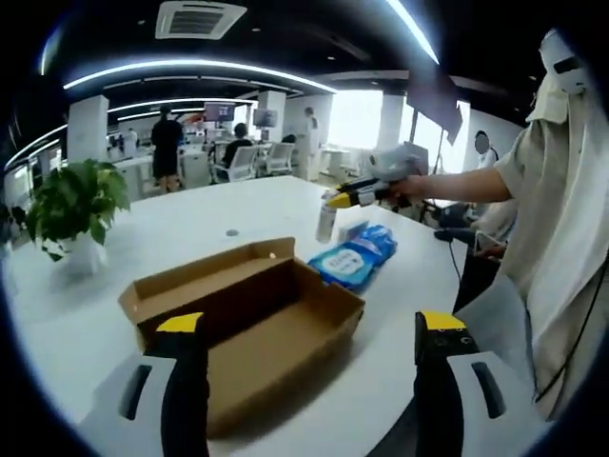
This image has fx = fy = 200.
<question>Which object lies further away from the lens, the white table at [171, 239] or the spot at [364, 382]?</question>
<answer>In this photo, of the white table at [171, 239] and the spot at [364, 382], the more distant one is the white table at [171, 239].</answer>
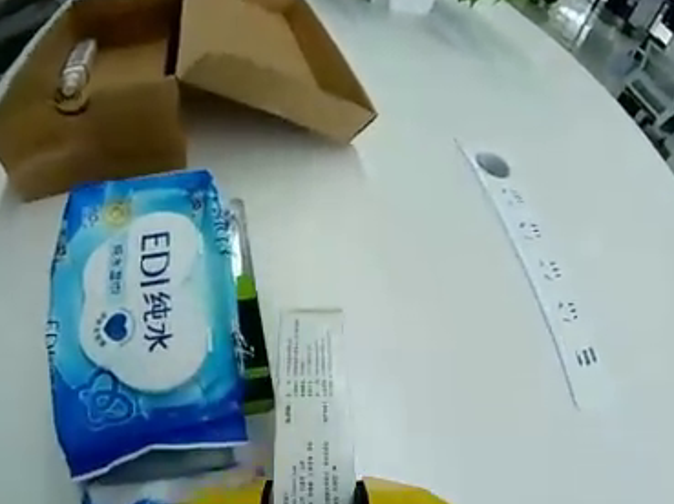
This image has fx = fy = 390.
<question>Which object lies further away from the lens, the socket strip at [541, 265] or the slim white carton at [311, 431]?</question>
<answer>In this photo, of the socket strip at [541, 265] and the slim white carton at [311, 431], the more distant one is the socket strip.</answer>
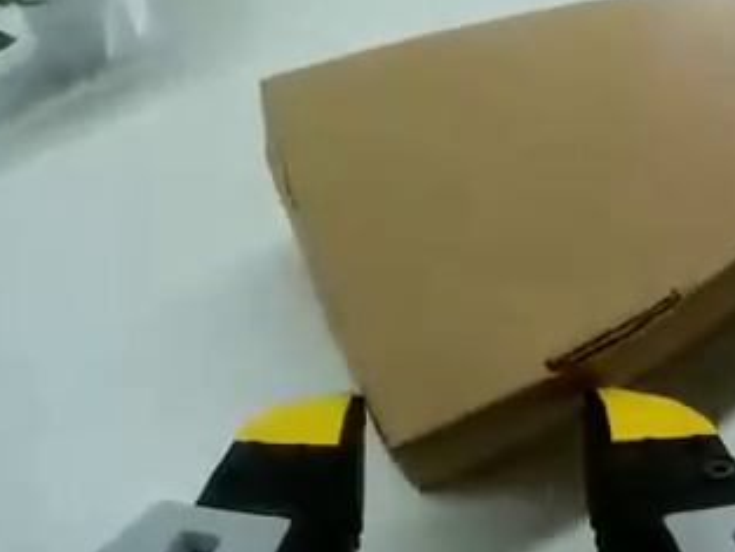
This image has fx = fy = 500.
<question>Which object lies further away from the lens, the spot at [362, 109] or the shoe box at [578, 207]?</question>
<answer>In this photo, of the spot at [362, 109] and the shoe box at [578, 207], the more distant one is the spot at [362, 109].</answer>
